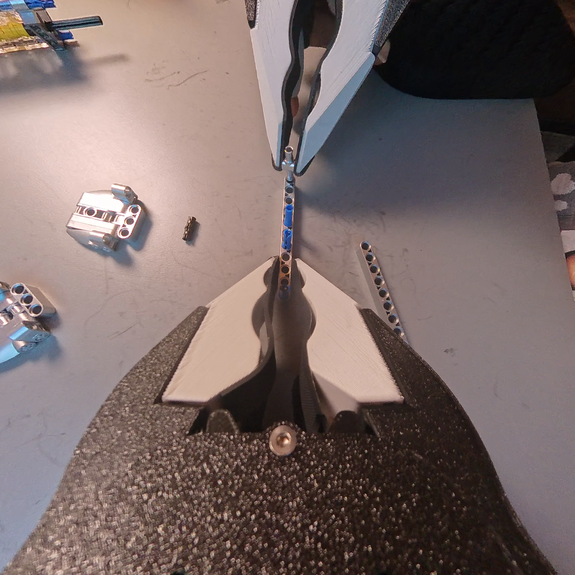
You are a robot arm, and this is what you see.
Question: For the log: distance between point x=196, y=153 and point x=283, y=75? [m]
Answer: 0.080

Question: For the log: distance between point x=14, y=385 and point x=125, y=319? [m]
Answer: 0.061

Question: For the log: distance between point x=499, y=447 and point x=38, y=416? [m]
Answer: 0.250

